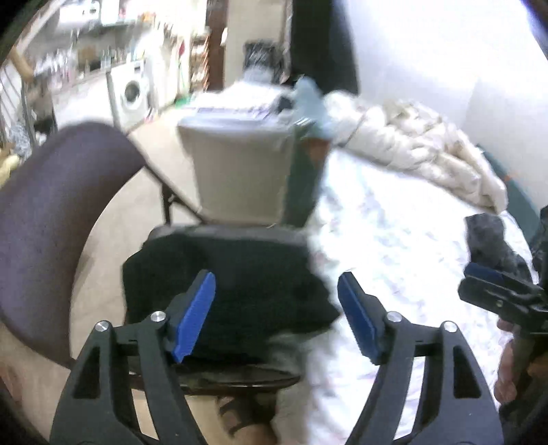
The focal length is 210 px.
(1) please estimate depth for the spot at pixel (310, 283)
Give it in inches.
Solution: 12.0 inches
(2) Not the pixel distance, the real one: how far is the black fabric pants at (232, 283) from the chair seat at (239, 378), in inches?
Solution: 5.7 inches
(3) Looking at this photo, what's the depth of the chair seat at (239, 378), in inches?
Solution: 9.2 inches
(4) Is the black fabric pants at (232, 283) at a shallower depth than the spot at pixel (175, 170)? Yes or no?
Solution: yes
